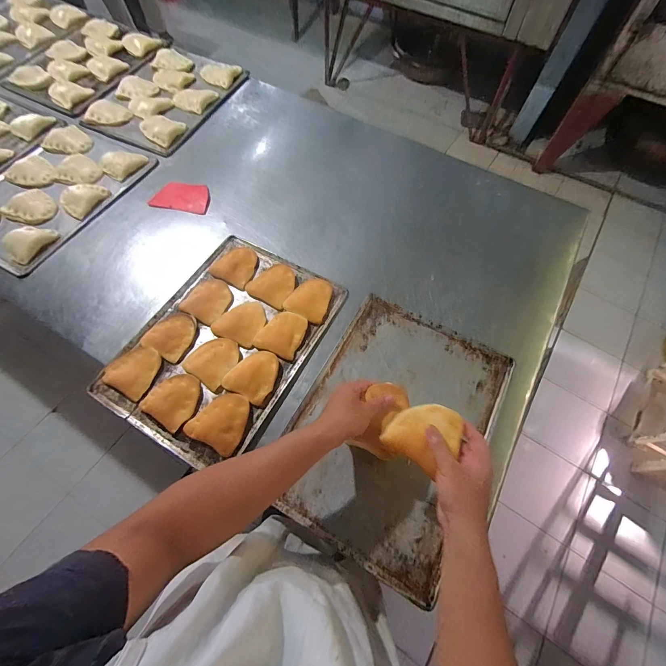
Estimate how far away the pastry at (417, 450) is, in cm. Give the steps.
Endpoints: (395, 414), (459, 456)
Physical size ≈ 10.8 cm
Size in pixels = √((459 - 395)² + (456 - 414)²) = 77 px
Focal length ≈ 320 px
Distance from the camera = focal length × physical size / size in pixels = 320 × 10.8 / 77 = 44.9 cm
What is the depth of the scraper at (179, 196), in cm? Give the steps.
Endpoints: (149, 200), (207, 210)
Physical size ≈ 15.1 cm
Size in pixels = √((207 - 149)² + (210 - 200)²) = 59 px
Distance from the camera = focal length × physical size / size in pixels = 320 × 15.1 / 59 = 81.9 cm
